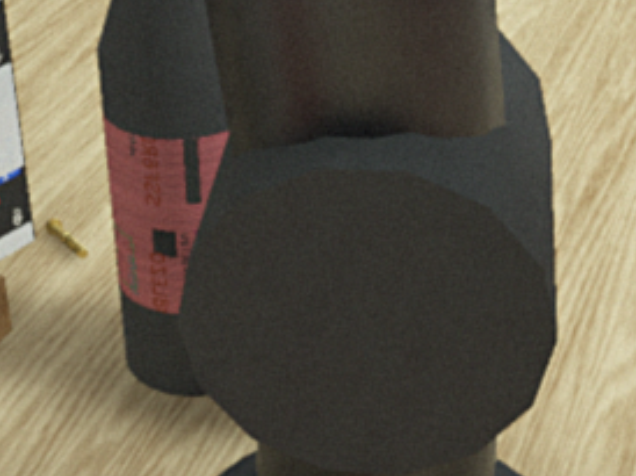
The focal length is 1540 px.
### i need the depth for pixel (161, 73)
20.9 inches.

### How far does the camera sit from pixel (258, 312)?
15.1 inches.

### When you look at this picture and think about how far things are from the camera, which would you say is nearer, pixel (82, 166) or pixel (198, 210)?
Pixel (198, 210).

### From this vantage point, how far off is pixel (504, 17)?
35.6 inches.

